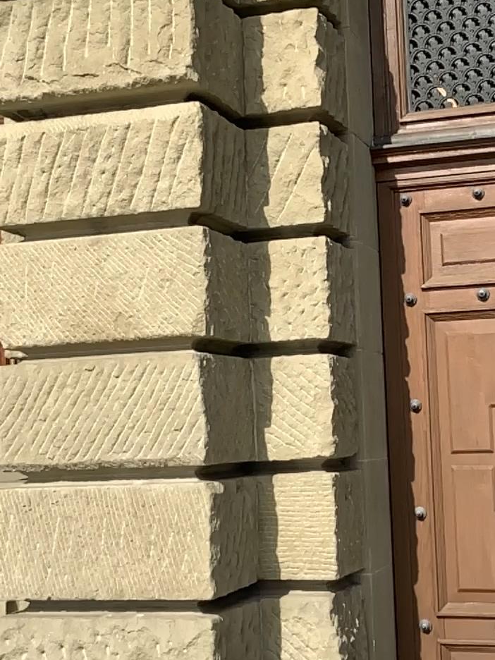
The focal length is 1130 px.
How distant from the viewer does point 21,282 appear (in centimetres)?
465

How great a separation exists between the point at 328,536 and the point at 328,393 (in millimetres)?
613

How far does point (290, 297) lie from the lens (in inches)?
188

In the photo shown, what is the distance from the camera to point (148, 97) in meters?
4.62

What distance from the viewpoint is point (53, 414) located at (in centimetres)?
457

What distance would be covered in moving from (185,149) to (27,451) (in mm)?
1372

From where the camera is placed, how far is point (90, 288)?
4.59m

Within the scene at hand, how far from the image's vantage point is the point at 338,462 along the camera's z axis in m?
4.92

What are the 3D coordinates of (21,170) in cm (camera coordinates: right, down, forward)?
(-91, -65, 465)

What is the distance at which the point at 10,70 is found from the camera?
4.68m

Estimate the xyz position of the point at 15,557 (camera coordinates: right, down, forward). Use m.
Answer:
(-0.92, 0.91, 4.61)

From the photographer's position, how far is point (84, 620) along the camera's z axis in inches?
178

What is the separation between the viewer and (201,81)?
4774mm

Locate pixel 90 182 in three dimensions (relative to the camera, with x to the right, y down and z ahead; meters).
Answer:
(-0.63, -0.60, 4.61)
